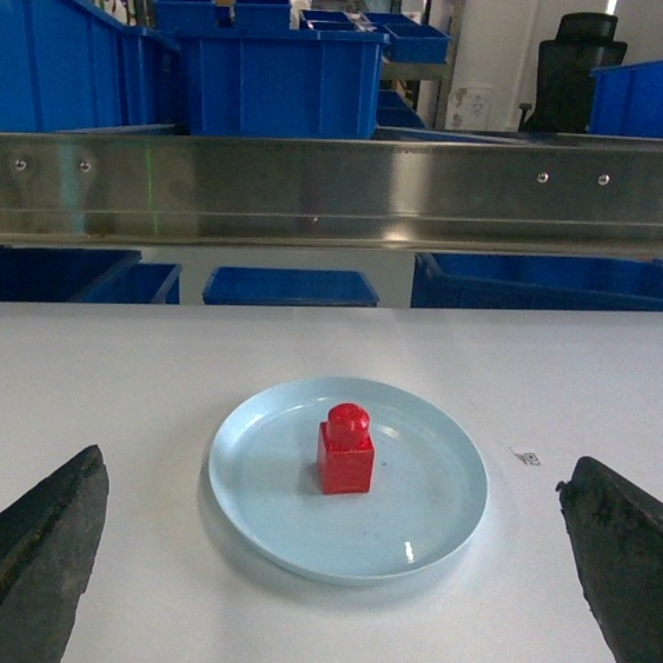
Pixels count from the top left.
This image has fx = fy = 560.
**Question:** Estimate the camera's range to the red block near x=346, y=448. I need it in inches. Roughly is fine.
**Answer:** approx. 14 inches

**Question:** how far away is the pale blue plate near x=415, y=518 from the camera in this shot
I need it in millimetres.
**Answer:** approx. 345 millimetres

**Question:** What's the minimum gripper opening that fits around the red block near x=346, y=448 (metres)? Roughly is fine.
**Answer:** approx. 0.03 metres

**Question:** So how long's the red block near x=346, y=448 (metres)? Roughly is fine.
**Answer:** approx. 0.06 metres

